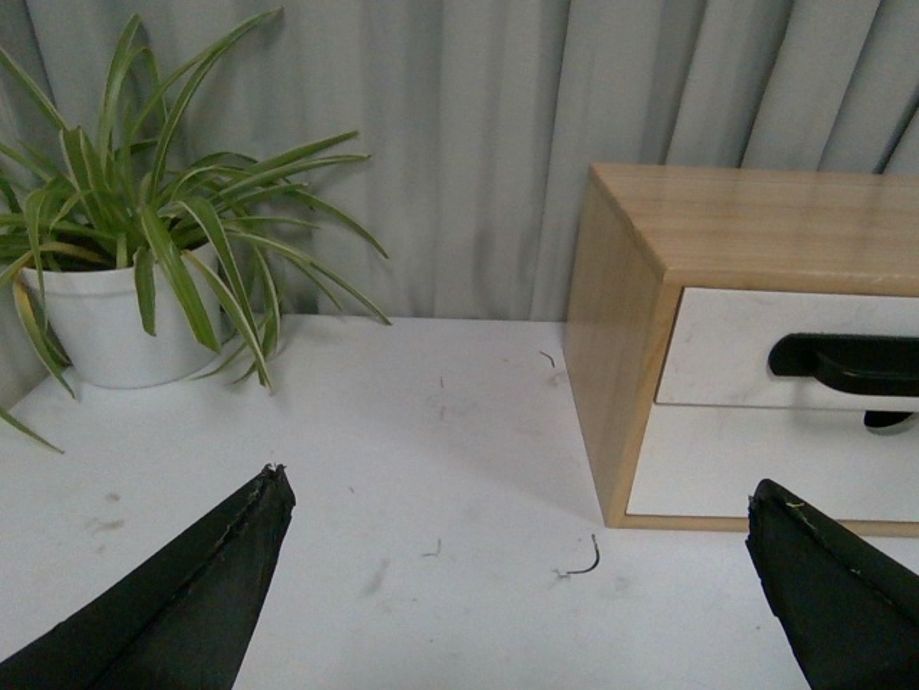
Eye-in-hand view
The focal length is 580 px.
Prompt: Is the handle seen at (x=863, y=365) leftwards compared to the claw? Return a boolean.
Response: False

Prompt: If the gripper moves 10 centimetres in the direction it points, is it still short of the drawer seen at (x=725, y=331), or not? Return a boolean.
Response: True

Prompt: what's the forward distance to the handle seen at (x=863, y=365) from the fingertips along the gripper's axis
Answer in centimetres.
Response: Estimated 20.3 centimetres.

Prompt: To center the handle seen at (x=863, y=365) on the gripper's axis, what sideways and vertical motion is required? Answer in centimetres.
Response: Move the gripper 22.5 centimetres to the right and 10.1 centimetres down.

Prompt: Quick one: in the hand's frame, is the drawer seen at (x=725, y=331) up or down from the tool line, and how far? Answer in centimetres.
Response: The up/down offset of the drawer seen at (x=725, y=331) from the tool axis, in the tool frame, is 8.7 centimetres down.

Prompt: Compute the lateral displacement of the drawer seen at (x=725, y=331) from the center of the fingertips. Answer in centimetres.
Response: Approximately 14.8 centimetres to the right.

